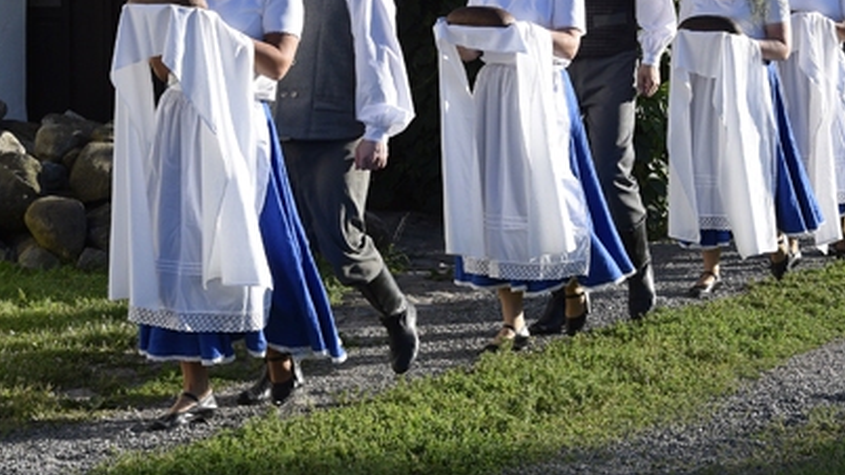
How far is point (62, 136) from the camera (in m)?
10.586
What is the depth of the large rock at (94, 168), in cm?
1025.0
